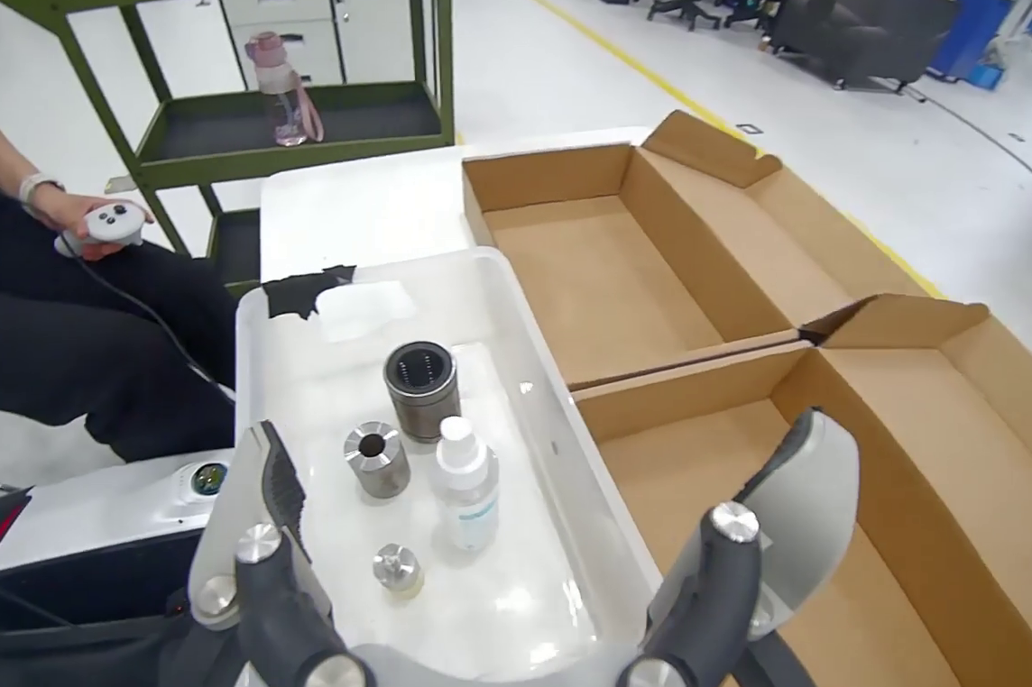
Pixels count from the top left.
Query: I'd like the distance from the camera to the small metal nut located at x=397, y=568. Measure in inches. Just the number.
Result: 10.5
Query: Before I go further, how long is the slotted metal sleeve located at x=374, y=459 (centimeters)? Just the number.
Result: 5.8
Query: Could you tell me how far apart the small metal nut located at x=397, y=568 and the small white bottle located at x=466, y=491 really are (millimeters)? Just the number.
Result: 85
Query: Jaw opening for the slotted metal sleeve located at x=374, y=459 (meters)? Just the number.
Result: 0.035
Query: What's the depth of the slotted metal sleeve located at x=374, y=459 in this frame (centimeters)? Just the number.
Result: 28.7
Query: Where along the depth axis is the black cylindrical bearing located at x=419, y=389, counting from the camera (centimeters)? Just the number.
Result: 29.5
